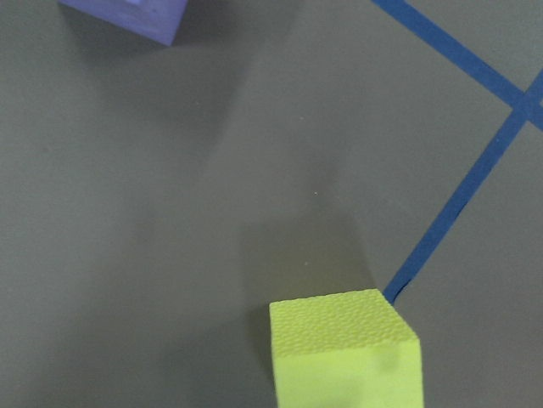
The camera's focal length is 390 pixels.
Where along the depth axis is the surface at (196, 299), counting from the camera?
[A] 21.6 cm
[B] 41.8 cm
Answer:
A
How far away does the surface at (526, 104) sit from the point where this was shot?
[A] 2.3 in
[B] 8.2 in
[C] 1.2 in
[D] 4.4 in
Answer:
B
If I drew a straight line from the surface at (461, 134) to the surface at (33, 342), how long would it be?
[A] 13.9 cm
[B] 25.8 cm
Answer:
B
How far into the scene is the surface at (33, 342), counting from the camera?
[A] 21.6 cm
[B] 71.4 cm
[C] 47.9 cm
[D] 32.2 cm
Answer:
A
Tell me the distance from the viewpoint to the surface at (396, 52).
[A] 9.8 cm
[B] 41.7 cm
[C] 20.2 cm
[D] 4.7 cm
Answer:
C
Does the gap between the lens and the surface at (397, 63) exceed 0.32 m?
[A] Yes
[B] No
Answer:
B
